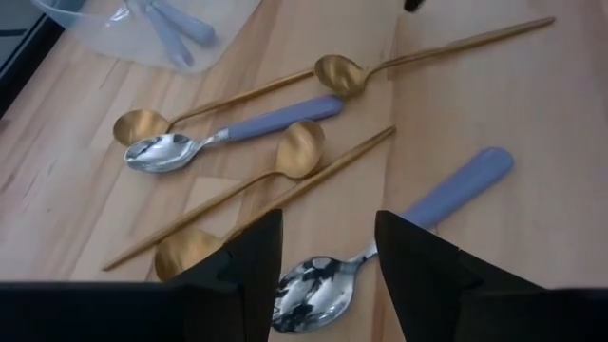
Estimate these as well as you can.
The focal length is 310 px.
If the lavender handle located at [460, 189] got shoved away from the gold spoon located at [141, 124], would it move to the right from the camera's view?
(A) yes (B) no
(A) yes
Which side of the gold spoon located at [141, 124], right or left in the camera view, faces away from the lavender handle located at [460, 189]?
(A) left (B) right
(A) left
